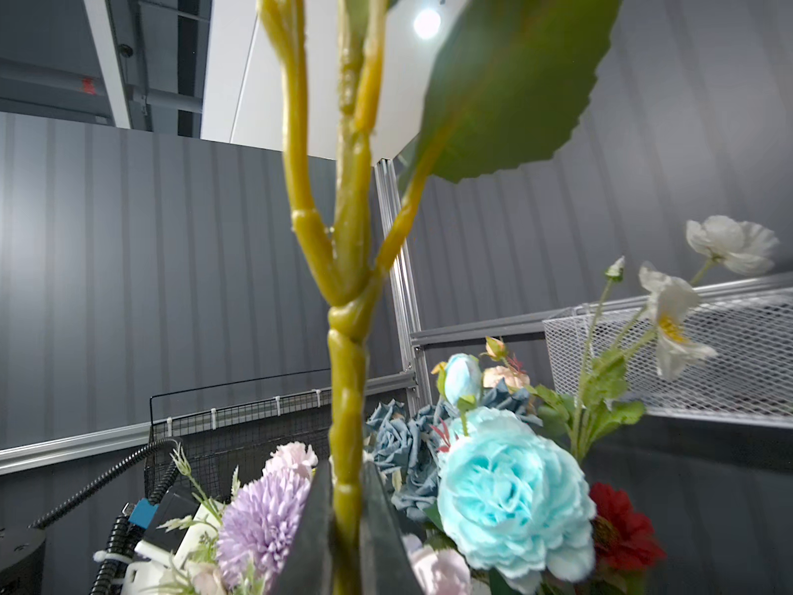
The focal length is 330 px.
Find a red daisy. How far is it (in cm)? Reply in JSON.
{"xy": [625, 544], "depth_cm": 25.9}
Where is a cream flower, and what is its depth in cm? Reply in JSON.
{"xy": [738, 244], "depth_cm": 29.6}
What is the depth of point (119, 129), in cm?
66.6
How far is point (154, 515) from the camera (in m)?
0.221
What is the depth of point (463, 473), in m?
0.187
